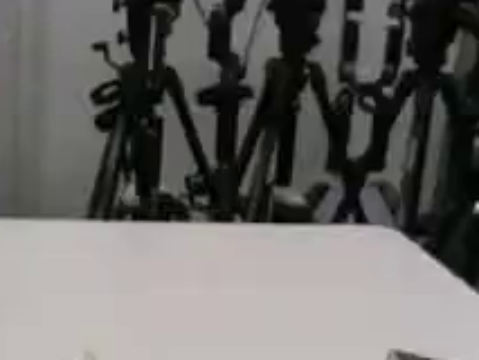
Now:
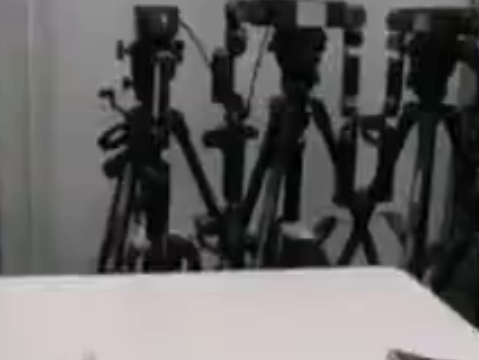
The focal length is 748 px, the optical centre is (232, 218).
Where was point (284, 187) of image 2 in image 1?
[277, 151]
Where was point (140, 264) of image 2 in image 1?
[129, 219]
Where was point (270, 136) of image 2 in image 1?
[266, 97]
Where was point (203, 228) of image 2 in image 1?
[194, 188]
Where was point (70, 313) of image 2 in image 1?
[57, 257]
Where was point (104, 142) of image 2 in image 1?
[96, 97]
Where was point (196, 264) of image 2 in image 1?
[187, 221]
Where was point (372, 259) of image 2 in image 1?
[362, 227]
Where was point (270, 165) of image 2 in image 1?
[264, 127]
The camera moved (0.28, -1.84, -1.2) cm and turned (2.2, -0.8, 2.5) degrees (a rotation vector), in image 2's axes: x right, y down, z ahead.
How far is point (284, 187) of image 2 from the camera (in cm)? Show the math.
Same point in image 1: (277, 151)
Lens distortion: small
Corrected for the turn = (277, 151) rotated by (-2.2, 0.8, -2.5) degrees = (285, 178)
Disparity in y = 178 - 187 = -9 px, too small to triangulate
Estimated depth ≈ 140.2 cm
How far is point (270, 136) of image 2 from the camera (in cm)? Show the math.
Same point in image 1: (266, 97)
Lens distortion: small
Corrected for the turn = (266, 97) rotated by (-2.2, 0.8, -2.5) degrees = (272, 125)
Disparity in y = 125 - 136 = -11 px
Pixels from centre = 125 - 218 = -93 px
Depth = (focal length × move down - pixels from centre × move ahead) / disparity = (748 × (-1.84) - (-93) × (-1.2)) / (-11) = (-1376.32 - 111.6) / (-11) = -1487.92 / (-11) = 135.3 cm
